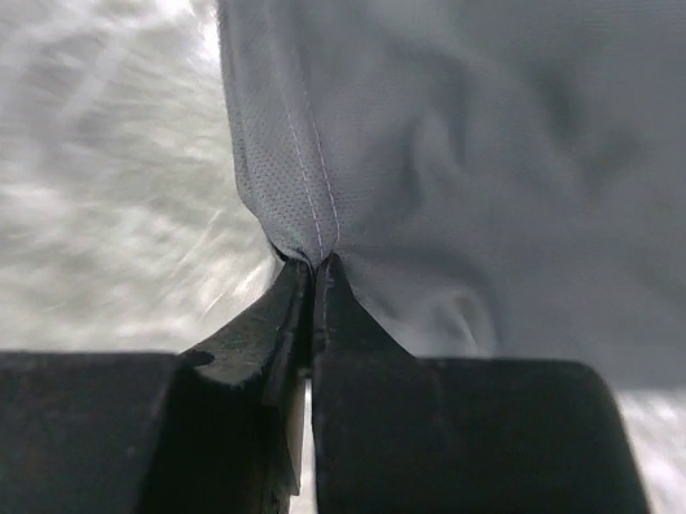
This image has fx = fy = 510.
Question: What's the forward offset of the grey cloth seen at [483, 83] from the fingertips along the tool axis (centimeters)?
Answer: 6.0

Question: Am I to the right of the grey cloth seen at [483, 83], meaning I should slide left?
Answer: no

